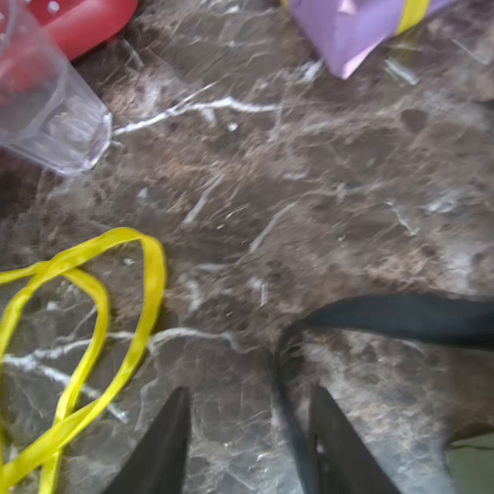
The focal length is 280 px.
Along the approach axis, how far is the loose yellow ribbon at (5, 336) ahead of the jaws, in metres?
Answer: 0.095 m.
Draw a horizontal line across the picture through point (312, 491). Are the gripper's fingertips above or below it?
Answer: Above.
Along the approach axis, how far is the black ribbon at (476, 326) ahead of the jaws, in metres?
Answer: 0.048 m.
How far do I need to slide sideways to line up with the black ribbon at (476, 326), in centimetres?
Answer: Right 11.9 cm.
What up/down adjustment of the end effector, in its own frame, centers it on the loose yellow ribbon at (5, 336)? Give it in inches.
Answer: Down 2.5 in.
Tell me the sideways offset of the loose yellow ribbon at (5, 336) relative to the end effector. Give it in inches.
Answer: Left 7.2 in.
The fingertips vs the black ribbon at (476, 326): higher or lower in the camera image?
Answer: Lower.
